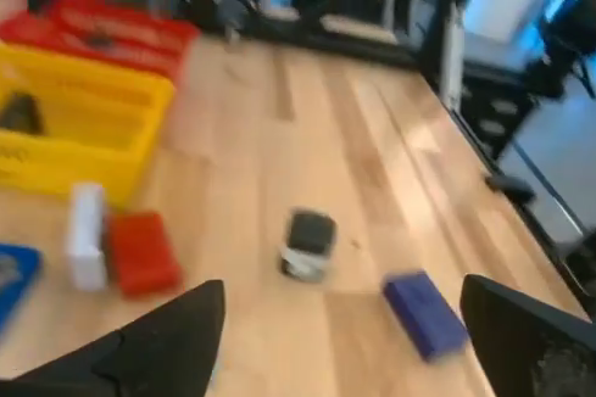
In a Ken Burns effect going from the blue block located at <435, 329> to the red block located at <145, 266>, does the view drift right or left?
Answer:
Left
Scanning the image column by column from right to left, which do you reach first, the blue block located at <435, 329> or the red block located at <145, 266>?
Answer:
The blue block
